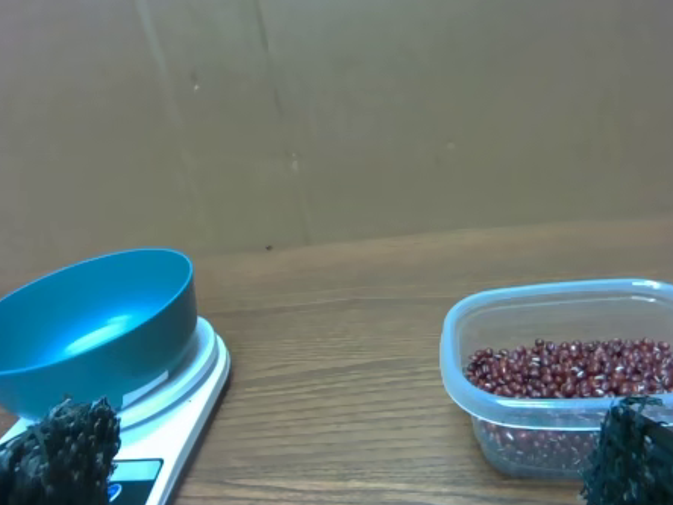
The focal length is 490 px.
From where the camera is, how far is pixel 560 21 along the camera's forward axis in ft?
1.60

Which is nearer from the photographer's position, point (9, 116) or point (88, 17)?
point (88, 17)

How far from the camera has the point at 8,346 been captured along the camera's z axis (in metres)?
0.40

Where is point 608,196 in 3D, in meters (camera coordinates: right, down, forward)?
(0.319, -0.066, 0.559)

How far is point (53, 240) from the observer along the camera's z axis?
73.0 centimetres

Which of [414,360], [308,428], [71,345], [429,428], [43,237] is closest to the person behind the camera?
[429,428]

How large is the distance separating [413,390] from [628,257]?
280 mm

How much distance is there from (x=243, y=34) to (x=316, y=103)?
0.11 meters

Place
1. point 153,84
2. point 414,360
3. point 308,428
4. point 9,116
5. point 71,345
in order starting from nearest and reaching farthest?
point 308,428, point 414,360, point 71,345, point 153,84, point 9,116

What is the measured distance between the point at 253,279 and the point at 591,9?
464 mm

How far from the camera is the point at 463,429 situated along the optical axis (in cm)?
32.8

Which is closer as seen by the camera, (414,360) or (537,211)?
(414,360)

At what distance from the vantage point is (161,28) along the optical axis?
1.856 ft

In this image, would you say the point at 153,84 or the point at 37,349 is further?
the point at 153,84

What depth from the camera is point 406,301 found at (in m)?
0.49

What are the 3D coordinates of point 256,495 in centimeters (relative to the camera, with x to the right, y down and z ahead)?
(-5.0, 15.3, 31.4)

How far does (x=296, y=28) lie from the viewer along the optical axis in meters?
0.54

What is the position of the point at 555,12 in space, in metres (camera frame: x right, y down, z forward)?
(0.223, -0.243, 0.485)

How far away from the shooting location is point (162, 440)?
342 mm

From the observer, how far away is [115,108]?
0.62 meters

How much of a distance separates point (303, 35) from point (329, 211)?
0.685ft

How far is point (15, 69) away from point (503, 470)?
693 mm

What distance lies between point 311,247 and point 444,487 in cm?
39.6
